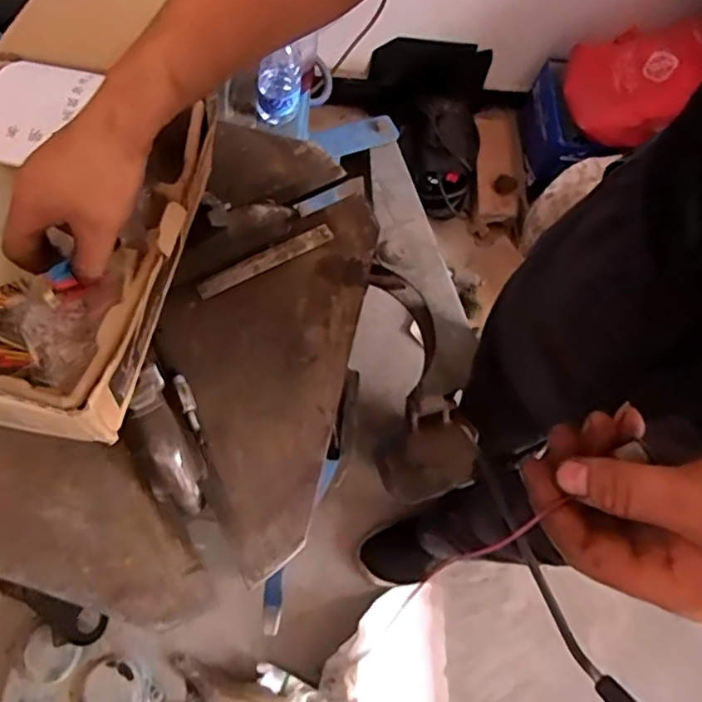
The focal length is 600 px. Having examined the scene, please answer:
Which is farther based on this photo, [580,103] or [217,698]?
[580,103]

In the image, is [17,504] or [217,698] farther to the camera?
[217,698]

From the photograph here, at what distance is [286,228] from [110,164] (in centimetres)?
30.0

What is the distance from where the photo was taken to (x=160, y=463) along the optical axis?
50.9 centimetres

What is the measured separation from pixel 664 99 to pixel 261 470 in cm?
116.2

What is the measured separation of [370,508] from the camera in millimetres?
1290

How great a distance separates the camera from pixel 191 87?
0.338m

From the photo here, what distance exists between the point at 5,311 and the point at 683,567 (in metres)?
0.446

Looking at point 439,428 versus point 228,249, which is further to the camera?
point 439,428

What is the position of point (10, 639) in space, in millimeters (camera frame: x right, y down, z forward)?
(-621, 516, 1098)

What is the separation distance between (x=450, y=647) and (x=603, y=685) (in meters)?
0.503

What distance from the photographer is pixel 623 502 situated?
0.963 ft

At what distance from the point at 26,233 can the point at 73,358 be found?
4.99 inches

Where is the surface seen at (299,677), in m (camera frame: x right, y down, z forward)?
(-0.097, 0.536, 1.099)

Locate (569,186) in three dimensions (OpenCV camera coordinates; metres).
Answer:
(0.453, -0.356, 1.312)

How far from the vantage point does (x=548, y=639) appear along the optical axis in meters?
1.211

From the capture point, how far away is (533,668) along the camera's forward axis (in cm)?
119.4

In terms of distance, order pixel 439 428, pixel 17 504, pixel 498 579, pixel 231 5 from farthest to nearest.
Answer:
pixel 498 579 > pixel 439 428 > pixel 17 504 > pixel 231 5

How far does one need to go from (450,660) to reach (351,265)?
84.2 cm

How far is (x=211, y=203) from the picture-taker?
54.9 centimetres

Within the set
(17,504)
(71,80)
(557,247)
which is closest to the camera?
(71,80)

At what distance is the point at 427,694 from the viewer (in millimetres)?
1139

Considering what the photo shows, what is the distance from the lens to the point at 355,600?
1189mm
